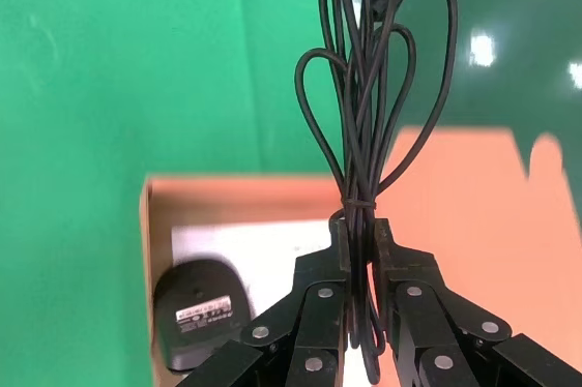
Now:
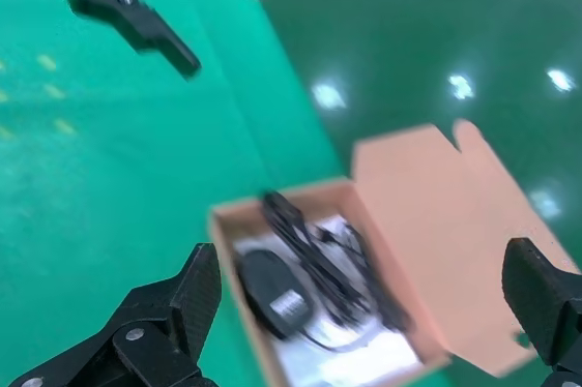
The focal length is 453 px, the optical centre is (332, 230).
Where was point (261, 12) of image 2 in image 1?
out of view
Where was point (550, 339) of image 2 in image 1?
on the gripper
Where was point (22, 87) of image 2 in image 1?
out of view
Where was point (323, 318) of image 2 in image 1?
out of view
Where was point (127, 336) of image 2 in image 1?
on the gripper
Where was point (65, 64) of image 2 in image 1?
out of view
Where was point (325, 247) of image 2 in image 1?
hidden
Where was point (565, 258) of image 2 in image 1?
out of view
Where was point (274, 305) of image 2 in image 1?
hidden
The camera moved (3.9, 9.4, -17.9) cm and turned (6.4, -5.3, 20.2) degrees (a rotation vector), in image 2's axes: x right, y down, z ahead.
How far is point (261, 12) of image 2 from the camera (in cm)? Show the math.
Same point in image 1: out of view, so can't triangulate
Depth ≈ 78.2 cm
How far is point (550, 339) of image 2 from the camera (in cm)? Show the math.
Same point in image 1: it moves with the camera, so can't triangulate
Depth ≈ 12.0 cm
